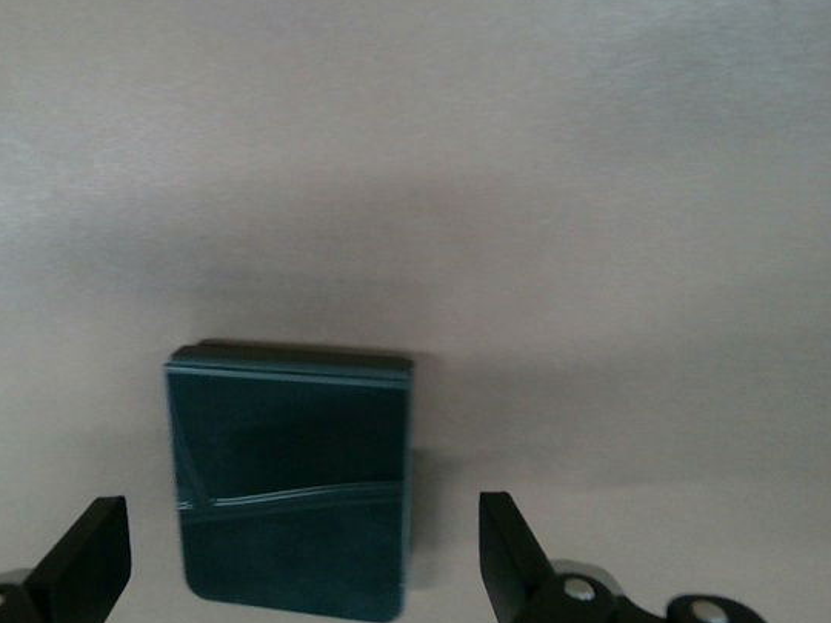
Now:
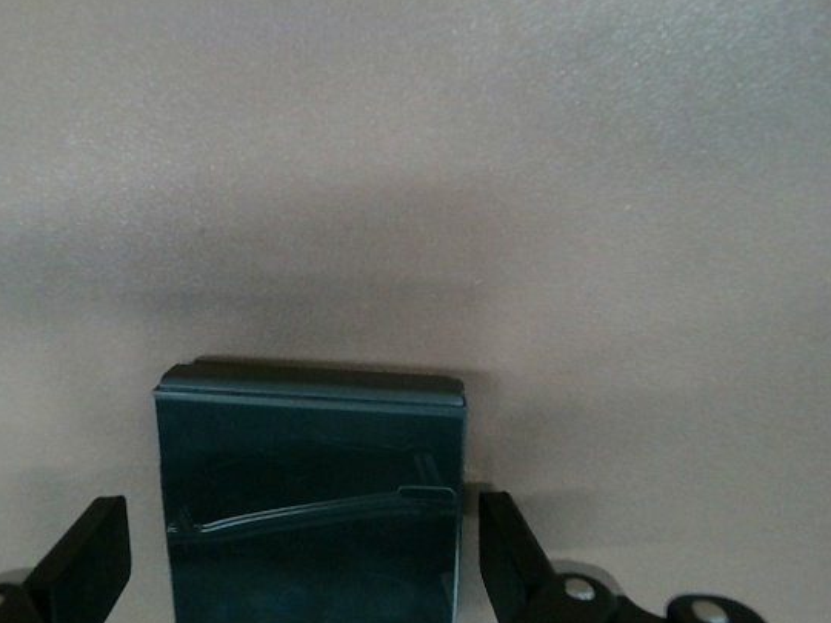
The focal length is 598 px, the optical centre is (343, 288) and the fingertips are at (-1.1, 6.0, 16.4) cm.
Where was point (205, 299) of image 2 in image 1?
[207, 292]
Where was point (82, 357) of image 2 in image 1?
[107, 339]
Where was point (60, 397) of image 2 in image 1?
[89, 372]
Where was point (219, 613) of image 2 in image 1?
[219, 546]
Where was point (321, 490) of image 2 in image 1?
[298, 448]
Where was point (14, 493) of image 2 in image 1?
[52, 451]
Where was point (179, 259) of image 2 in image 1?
[186, 259]
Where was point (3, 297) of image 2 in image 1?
[43, 290]
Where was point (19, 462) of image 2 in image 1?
[55, 426]
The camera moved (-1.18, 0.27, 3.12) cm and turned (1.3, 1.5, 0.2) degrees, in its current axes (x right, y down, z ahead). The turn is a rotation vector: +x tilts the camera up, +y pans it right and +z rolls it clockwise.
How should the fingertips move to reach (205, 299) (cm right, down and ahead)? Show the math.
Same point in image 1: (207, 292)
Lens distortion: small
Corrected for the turn = (207, 292) rotated by (-1.3, -1.5, -0.2) degrees = (190, 306)
Parallax in x = 190 − 205 = -15 px
Pixels from centre = 190 − 343 = -153 px
Depth = (focal length × move right − pixels from centre × move ahead) ÷ parallax = (598 × (-1.18) − (-153) × 3.12) ÷ (-15) = (-705.64 − (-477.36)) ÷ (-15) = -228.28 ÷ (-15) = 15.2 cm
Right of the camera = (x − centre x) × depth ÷ focal length = (205 − 343) × 15.2 ÷ 598 = -3.5 cm
Down from the camera = (y − centre y) × depth ÷ focal length = (299 − 288) × 15.2 ÷ 598 = 0.3 cm
Offset = (right, down, depth) − fingertips = (-3.5, 0.3, 15.2) − (-1.1, 6.0, 16.4) = (-2.4, -5.7, -1.2) cm
Between the fingers? no
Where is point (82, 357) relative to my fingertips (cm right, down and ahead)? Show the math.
Same point in image 1: (107, 339)
Lens distortion: small
Corrected for the turn = (107, 339) rotated by (-1.3, -1.5, -0.2) degrees = (88, 354)
Parallax in x = 88 − 82 = 6 px, too small to triangulate
Depth ≈ 15.5 cm
Right of the camera = (x − centre x) × depth ÷ focal length = (82 − 343) × 15.5 ÷ 598 = -6.8 cm
Down from the camera = (y − centre y) × depth ÷ focal length = (357 − 288) × 15.5 ÷ 598 = 1.8 cm
Offset = (right, down, depth) − fingertips = (-6.8, 1.8, 15.5) − (-1.1, 6.0, 16.4) = (-5.7, -4.2, -0.9) cm
Between the fingers? no
